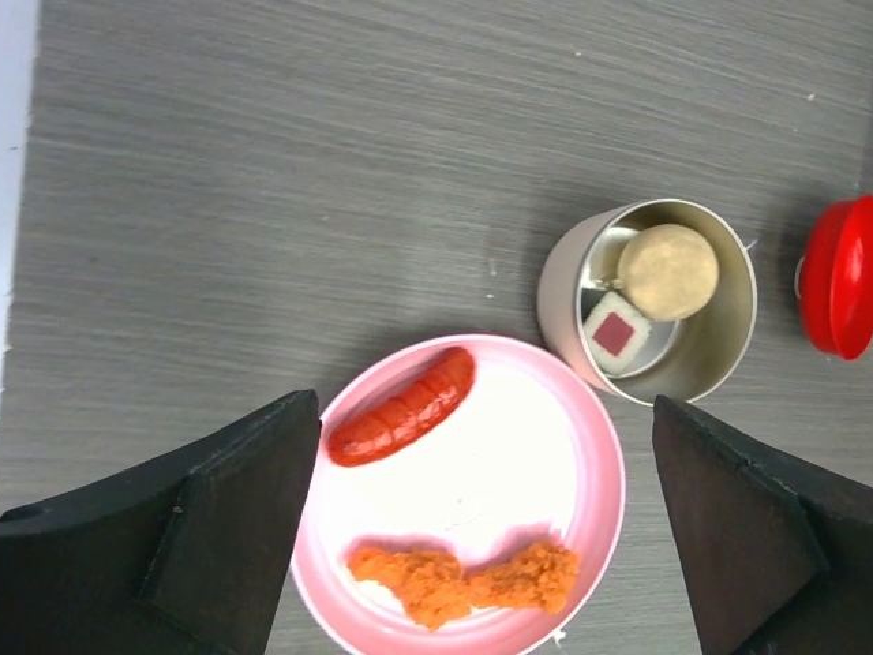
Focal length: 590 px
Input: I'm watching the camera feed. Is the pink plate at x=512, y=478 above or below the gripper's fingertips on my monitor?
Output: Below.
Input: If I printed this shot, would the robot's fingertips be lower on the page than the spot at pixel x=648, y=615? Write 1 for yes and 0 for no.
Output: 0.
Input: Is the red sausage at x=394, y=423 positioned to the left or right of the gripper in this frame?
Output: Left.
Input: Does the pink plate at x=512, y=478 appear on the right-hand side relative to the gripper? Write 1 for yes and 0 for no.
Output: 1
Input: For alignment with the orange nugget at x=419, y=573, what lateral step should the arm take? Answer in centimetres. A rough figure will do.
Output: Left by 4 centimetres.
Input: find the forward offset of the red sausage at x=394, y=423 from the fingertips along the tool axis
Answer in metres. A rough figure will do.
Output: 0.08 metres.
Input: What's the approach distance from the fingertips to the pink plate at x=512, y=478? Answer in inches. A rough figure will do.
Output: 3 inches.
